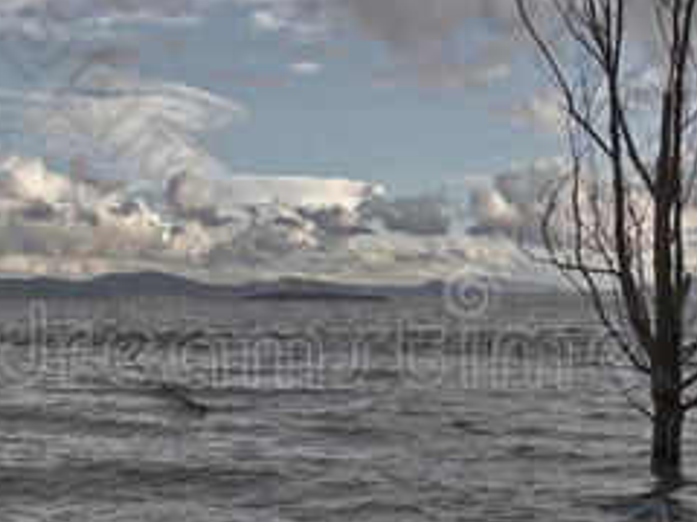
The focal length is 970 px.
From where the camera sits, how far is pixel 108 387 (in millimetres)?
31712

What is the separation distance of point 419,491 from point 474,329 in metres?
64.9

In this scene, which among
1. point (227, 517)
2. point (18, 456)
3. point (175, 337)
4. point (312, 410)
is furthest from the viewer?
point (175, 337)

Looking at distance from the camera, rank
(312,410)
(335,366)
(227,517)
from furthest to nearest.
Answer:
1. (335,366)
2. (312,410)
3. (227,517)

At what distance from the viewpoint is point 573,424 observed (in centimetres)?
2329

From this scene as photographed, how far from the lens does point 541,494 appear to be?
593 inches

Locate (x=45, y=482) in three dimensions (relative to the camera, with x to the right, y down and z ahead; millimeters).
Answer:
(-5010, 3688, 15670)

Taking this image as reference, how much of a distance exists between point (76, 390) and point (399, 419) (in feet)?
38.9

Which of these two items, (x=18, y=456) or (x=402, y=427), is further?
(x=402, y=427)

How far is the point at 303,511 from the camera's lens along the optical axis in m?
13.6

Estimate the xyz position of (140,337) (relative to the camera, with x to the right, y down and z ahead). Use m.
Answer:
(-14.26, 5.41, 65.93)

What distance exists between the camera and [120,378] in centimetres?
3508

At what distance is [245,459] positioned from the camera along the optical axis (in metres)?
17.9

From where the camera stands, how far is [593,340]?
199ft

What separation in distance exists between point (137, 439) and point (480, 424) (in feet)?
27.0

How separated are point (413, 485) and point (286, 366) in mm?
26945

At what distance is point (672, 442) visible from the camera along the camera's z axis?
15.1 m

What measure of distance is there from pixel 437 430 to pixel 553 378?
15.4 meters

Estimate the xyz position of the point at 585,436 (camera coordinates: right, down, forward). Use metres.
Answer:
(5.22, 3.93, 21.35)

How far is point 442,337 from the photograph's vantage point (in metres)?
65.7

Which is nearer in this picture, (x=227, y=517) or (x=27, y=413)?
(x=227, y=517)

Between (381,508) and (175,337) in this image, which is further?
(175,337)

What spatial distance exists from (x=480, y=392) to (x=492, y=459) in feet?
41.0
